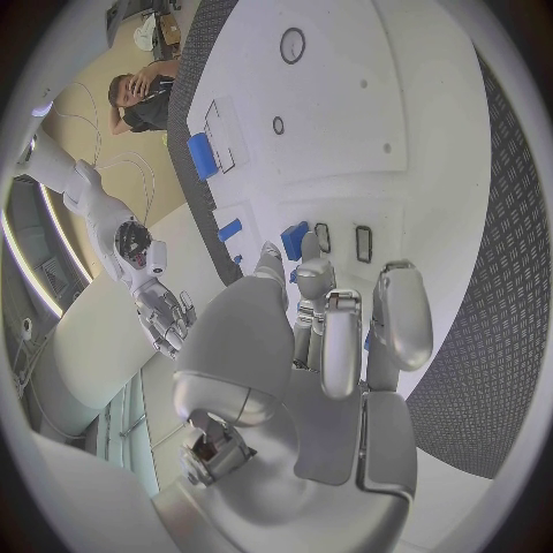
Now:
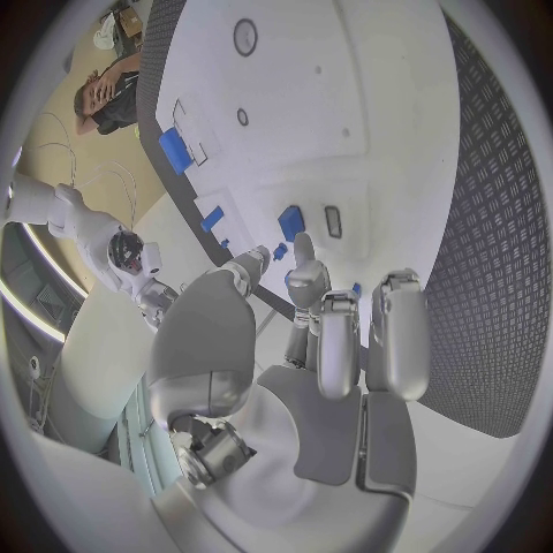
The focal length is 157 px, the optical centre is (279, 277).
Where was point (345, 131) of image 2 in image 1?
[386, 147]
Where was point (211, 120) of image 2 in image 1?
[243, 127]
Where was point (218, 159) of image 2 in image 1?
[244, 169]
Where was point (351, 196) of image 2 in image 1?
[386, 217]
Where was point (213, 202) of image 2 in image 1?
[232, 214]
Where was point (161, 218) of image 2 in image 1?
[177, 226]
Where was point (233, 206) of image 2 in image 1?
[252, 221]
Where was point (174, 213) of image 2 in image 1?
[190, 225]
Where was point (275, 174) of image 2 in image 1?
[306, 188]
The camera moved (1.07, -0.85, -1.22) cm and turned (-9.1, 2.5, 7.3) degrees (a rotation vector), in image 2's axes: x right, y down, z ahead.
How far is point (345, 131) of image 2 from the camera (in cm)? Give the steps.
Same point in image 1: (386, 147)
Lens distortion: too large to triangulate
Depth ≈ 6.5 cm
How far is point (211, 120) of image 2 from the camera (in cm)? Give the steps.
Same point in image 1: (243, 127)
Lens distortion: too large to triangulate
Depth ≈ 12.1 cm
